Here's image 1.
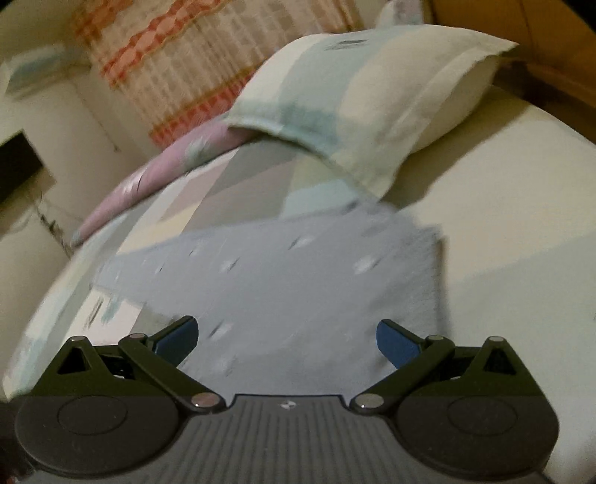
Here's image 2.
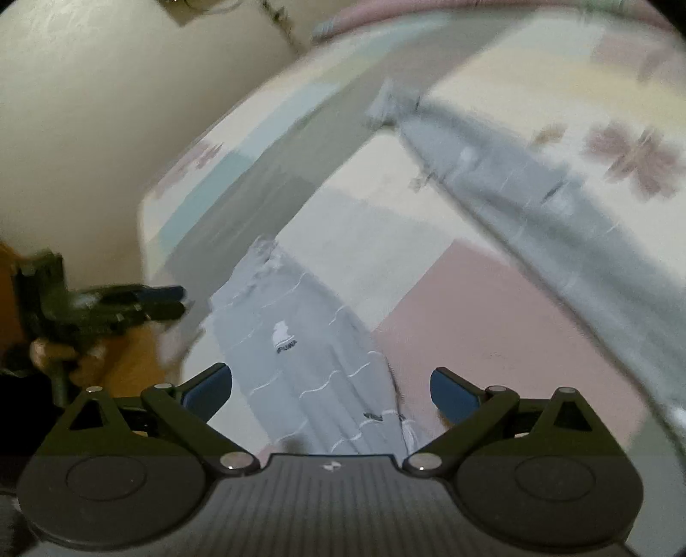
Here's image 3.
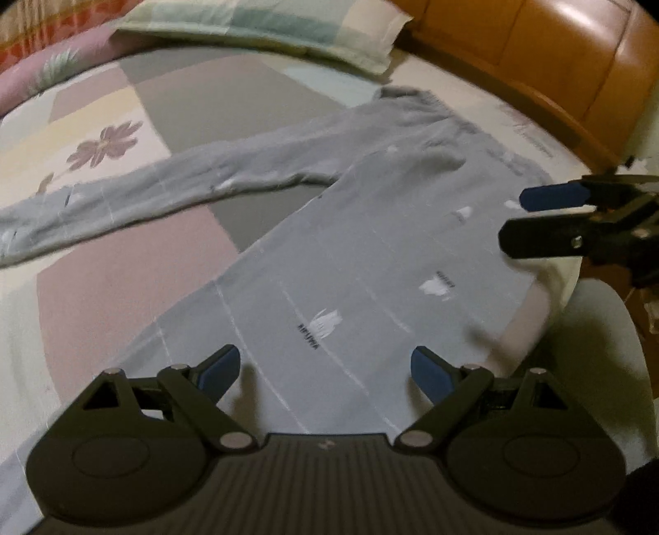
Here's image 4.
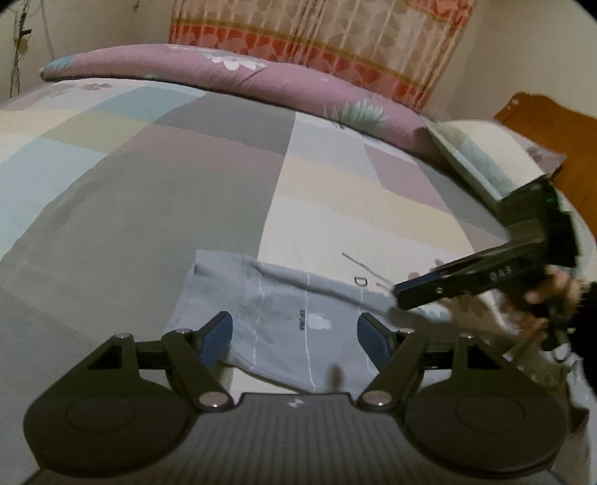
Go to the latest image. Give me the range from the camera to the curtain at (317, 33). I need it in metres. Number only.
1.6
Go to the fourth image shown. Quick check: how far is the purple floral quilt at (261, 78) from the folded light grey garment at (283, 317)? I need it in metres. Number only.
0.6
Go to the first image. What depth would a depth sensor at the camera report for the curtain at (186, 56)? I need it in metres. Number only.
1.9
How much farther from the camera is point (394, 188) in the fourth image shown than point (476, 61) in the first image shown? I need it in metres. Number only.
0.2
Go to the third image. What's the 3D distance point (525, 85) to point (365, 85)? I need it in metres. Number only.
0.4
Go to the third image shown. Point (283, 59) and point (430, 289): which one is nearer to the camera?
point (430, 289)
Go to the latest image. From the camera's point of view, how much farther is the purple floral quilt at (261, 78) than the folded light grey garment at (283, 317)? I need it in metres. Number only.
0.4
